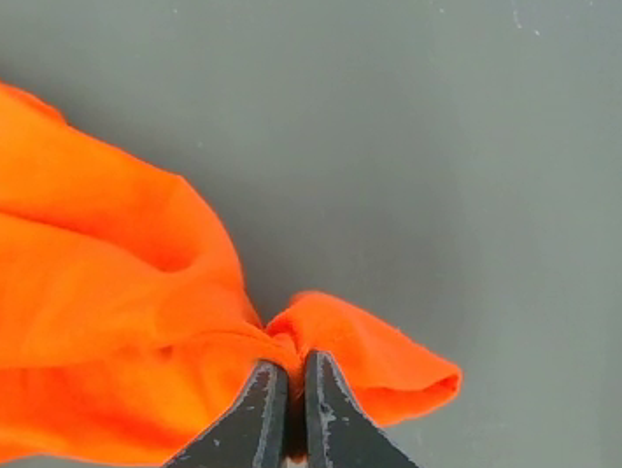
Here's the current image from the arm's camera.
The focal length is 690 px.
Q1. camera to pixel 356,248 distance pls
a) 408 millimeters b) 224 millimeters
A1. a) 408 millimeters

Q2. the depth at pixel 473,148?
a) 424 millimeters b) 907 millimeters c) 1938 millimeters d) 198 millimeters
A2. a) 424 millimeters

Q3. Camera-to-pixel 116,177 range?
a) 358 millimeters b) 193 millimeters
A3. a) 358 millimeters

